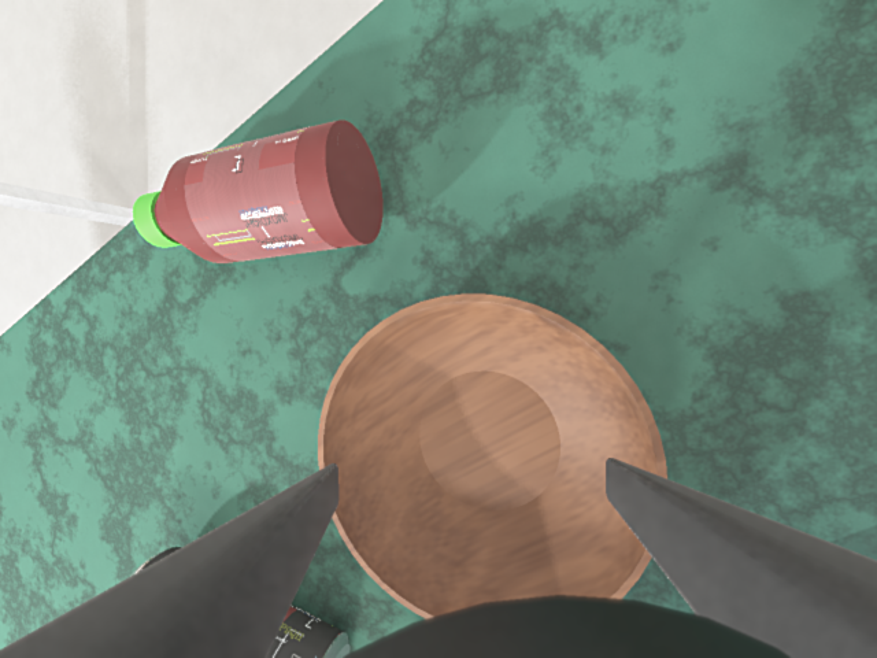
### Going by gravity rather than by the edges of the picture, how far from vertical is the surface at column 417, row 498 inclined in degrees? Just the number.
57

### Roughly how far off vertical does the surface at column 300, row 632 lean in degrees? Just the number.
1

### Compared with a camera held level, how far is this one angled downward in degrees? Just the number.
73

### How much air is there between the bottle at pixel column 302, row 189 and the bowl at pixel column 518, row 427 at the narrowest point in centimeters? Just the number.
4.0

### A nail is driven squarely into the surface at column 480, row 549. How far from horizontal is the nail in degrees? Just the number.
55

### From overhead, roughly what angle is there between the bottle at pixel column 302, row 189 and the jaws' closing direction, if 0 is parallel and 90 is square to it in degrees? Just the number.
3

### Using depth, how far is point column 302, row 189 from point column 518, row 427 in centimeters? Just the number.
15.1

